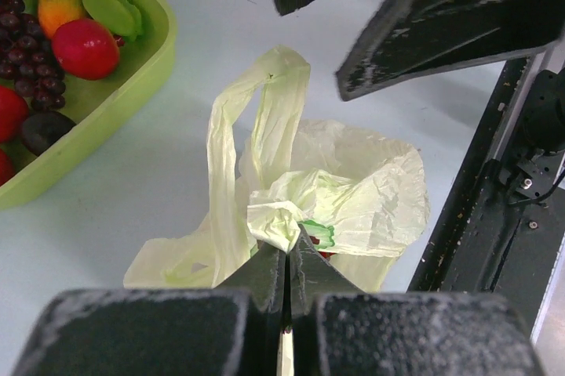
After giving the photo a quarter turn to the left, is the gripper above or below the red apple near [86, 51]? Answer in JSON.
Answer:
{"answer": "above"}
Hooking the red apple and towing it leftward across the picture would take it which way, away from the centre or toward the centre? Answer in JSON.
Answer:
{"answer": "away from the centre"}
